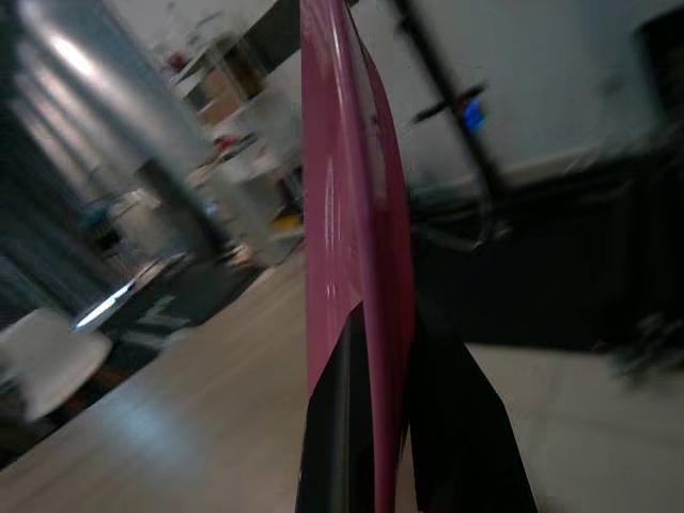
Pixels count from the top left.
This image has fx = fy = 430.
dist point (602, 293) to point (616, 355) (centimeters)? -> 12.6 centimeters
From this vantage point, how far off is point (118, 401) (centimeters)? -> 70.0 centimeters
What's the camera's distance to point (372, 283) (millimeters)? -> 67 millimeters
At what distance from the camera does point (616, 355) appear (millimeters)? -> 877 millimeters
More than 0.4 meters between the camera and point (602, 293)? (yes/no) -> Yes
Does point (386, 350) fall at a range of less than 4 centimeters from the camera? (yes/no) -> No
